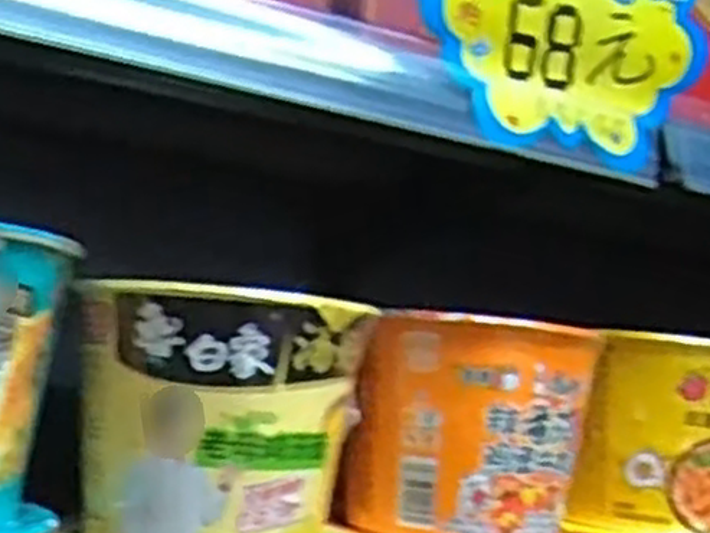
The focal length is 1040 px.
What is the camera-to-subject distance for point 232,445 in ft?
1.324

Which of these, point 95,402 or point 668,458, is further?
point 668,458

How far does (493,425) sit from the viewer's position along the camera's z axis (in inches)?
18.68

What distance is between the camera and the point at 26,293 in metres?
0.382

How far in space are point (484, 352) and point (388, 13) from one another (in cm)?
17.0

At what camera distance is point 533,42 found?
0.464 meters

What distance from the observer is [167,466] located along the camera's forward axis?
402 mm

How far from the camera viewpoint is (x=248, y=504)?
40.5 centimetres

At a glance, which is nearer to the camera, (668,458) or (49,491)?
(49,491)

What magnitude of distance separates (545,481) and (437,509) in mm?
54

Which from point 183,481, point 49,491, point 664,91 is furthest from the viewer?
point 664,91

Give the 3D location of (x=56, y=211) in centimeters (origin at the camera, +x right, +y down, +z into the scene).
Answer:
(-21.8, -4.0, 76.6)

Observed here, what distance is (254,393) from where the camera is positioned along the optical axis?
1.330ft

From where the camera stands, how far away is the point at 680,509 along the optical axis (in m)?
0.555

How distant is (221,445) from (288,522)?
4.4 cm

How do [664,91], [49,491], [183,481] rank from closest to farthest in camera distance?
1. [183,481]
2. [49,491]
3. [664,91]

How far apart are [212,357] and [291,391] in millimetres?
34

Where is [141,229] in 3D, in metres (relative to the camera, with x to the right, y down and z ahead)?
(-0.157, -0.027, 0.773)

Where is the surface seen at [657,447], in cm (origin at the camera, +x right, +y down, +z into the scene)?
(16.1, 9.6, 55.2)

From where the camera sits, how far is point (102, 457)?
0.417m

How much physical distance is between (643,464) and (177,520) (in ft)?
0.896

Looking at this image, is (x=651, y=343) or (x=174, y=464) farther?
(x=651, y=343)

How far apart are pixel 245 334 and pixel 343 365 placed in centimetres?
5.1
